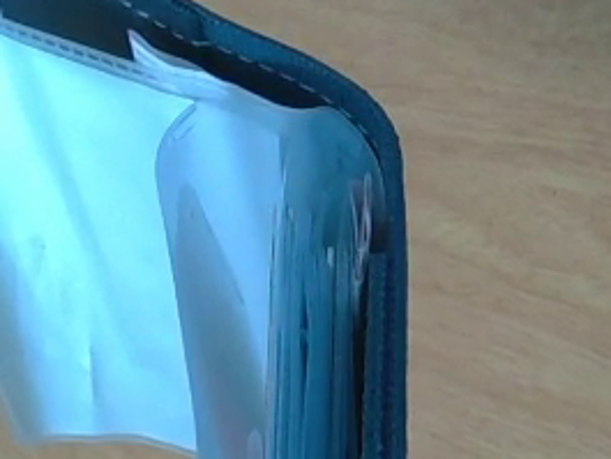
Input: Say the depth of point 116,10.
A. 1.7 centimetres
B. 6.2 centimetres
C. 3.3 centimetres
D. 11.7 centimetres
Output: D
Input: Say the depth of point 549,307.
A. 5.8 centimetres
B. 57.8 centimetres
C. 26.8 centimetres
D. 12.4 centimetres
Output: C
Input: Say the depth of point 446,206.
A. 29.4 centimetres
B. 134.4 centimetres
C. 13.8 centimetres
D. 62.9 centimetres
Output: A
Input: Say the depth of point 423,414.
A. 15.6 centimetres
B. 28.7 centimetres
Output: B
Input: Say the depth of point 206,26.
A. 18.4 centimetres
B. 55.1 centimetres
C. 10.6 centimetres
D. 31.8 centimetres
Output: C
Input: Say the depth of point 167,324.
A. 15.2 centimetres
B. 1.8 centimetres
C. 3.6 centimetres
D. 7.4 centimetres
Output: A
